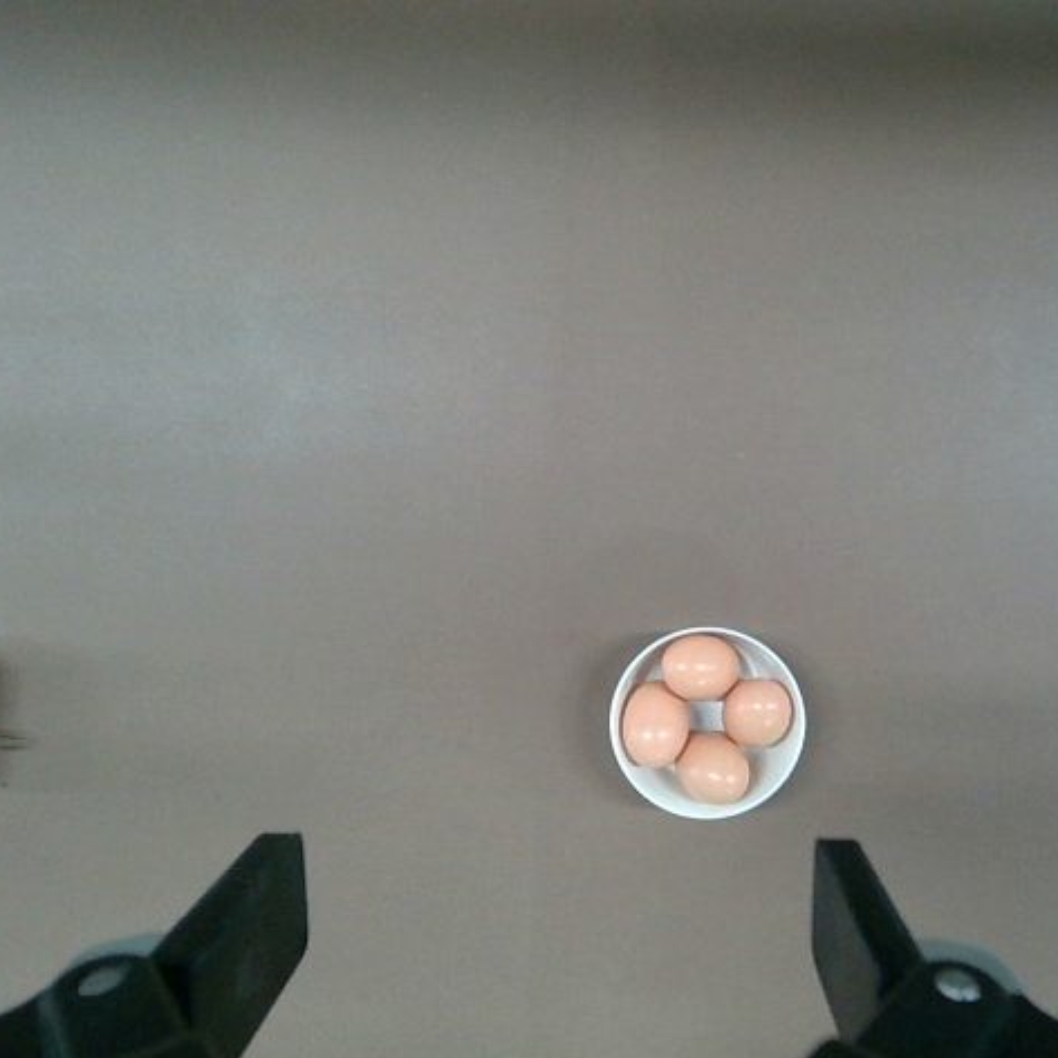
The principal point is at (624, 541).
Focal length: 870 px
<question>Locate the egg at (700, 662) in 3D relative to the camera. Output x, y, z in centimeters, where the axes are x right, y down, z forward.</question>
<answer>(4.6, 7.3, 52.3)</answer>
